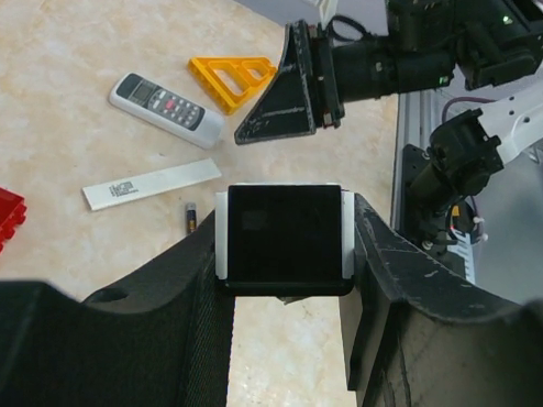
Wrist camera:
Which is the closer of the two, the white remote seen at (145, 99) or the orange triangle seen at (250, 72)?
the white remote

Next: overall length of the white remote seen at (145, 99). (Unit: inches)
about 5.3 inches

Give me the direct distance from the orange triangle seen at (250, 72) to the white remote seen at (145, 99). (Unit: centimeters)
about 17.7 centimeters

